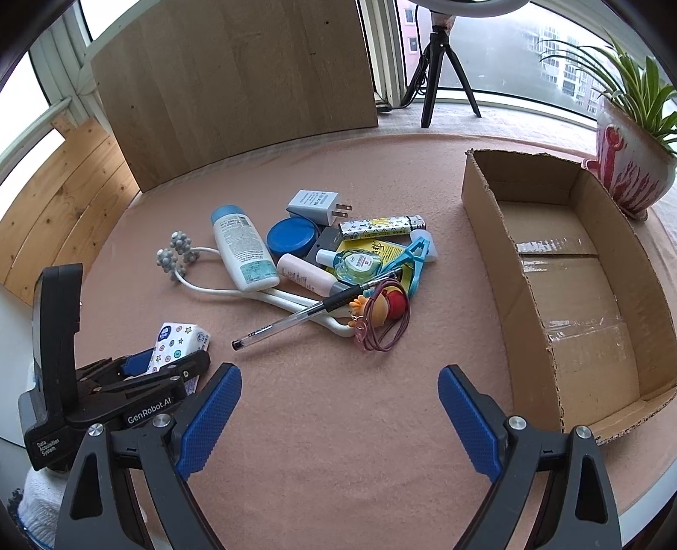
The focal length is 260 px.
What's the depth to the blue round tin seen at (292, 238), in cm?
25.4 centimeters
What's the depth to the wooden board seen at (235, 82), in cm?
34.1 centimeters
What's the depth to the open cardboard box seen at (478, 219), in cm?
21.1 centimeters
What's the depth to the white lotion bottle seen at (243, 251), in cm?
23.2 centimeters
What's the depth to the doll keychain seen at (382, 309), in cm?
18.4 centimeters
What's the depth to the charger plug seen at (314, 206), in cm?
26.0 centimeters
